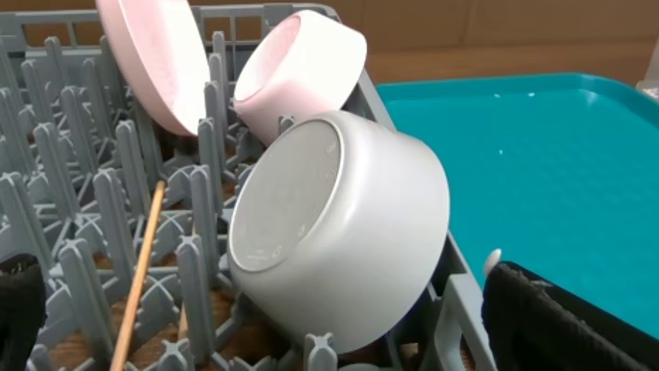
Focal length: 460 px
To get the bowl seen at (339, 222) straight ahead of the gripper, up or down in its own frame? Go down.
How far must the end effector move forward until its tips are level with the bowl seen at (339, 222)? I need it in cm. 7 cm along the approach axis.
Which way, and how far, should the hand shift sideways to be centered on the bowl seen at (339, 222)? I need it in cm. It comes to 3 cm to the right.
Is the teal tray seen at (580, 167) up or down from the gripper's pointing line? The gripper should go down.
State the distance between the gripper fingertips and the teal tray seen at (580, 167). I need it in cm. Close to 40 cm.
